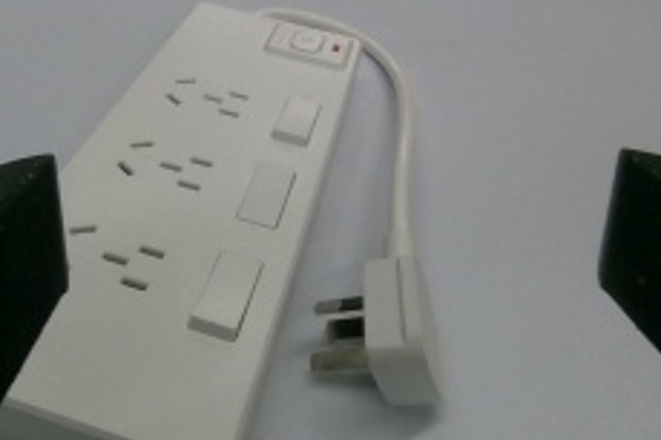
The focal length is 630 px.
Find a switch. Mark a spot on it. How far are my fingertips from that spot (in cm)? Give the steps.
Where the fingertips would meet: at (318, 185), depth: about 11.4 cm
Switch: at (225, 300), depth: about 17.9 cm
Forward = object depth - fingertip depth = 17.9 - 11.4 = 6.5 cm
Right of the fingertips: about -2.1 cm
Down from the fingertips: about 3.7 cm
Distance = sqrt(forward^2 + right^2 + down^2) = sqrt(6.5^2 + (-2.1)^2 + 3.7^2) = 7.8 cm
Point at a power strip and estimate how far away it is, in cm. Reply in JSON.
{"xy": [193, 173], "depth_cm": 22.0}
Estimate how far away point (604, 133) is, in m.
0.309
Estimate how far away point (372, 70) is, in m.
0.330
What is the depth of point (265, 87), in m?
0.264
